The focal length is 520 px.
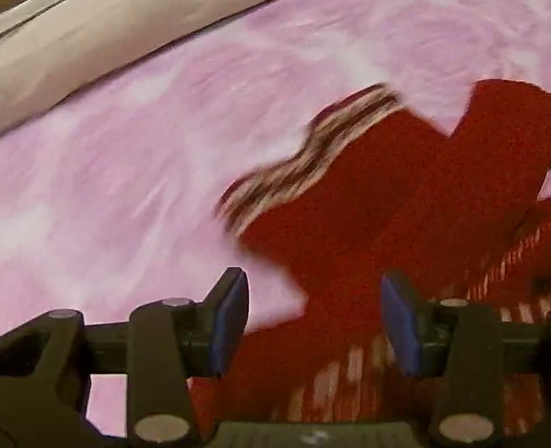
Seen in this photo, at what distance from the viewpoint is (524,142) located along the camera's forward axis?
0.30 m

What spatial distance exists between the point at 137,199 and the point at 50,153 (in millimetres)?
97

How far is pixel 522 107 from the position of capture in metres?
0.31

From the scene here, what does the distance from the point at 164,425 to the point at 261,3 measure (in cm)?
43.6

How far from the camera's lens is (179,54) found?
0.42 metres

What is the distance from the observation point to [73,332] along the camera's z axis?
0.298 feet

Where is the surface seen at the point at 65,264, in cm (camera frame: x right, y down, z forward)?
(-14.8, 3.2, 34.6)

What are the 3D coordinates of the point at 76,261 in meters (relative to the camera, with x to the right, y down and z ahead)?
(-0.140, 0.029, 0.346)

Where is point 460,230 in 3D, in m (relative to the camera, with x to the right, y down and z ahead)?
(0.105, 0.005, 0.282)

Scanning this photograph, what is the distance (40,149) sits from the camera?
39.5 cm

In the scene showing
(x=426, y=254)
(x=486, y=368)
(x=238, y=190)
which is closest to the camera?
(x=486, y=368)

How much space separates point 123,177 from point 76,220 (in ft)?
0.16

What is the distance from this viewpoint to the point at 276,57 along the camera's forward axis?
409 millimetres

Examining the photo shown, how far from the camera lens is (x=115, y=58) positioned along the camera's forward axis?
411mm

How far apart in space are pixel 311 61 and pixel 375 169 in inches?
5.52

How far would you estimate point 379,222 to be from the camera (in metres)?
0.30

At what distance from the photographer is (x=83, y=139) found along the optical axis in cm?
39.5

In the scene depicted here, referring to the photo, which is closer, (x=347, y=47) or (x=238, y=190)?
(x=238, y=190)

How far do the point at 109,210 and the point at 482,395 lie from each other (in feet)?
1.08

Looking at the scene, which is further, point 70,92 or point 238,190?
point 70,92

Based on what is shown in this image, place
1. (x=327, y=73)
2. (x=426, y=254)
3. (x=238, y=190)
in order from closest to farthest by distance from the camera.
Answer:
(x=426, y=254) < (x=238, y=190) < (x=327, y=73)

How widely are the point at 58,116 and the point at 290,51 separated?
206 millimetres
